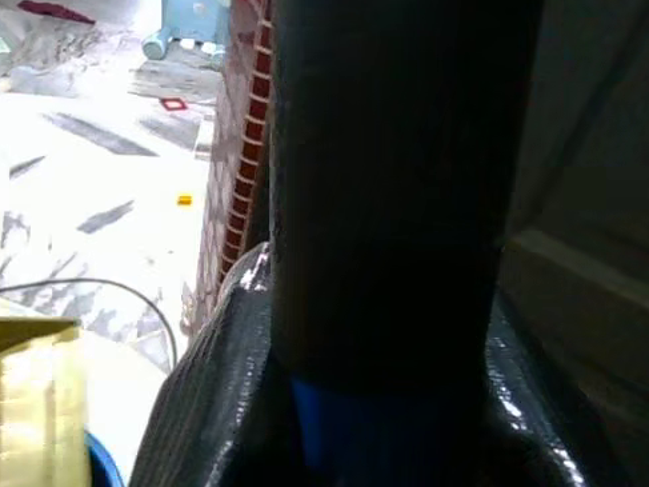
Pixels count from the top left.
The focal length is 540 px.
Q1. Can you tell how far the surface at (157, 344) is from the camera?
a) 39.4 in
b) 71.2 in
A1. a)

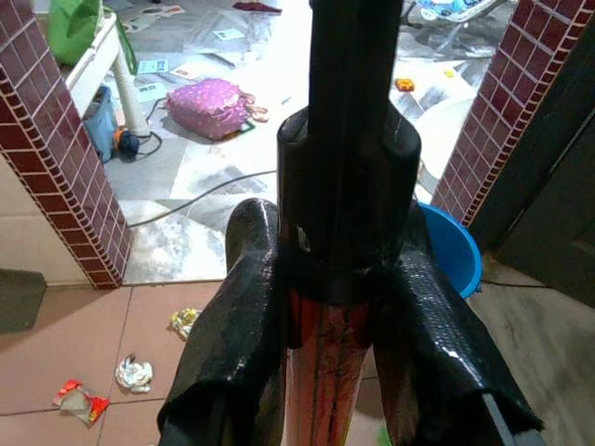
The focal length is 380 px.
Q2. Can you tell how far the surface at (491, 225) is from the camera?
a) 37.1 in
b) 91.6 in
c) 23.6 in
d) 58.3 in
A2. a)

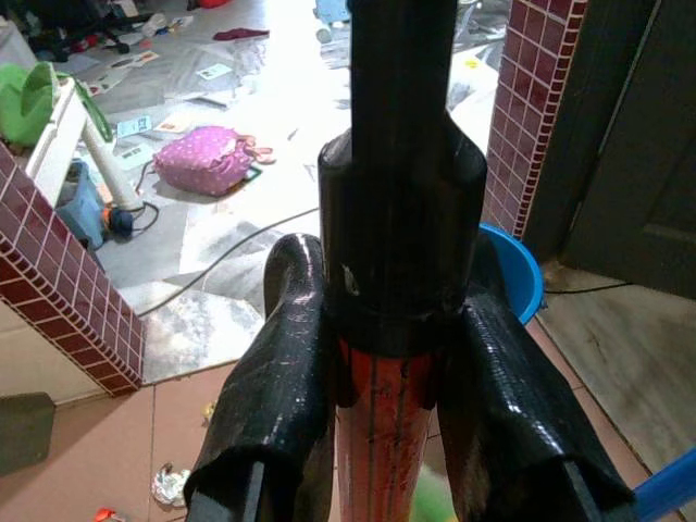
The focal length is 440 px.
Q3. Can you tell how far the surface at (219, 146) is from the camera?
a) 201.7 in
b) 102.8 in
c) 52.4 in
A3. c)

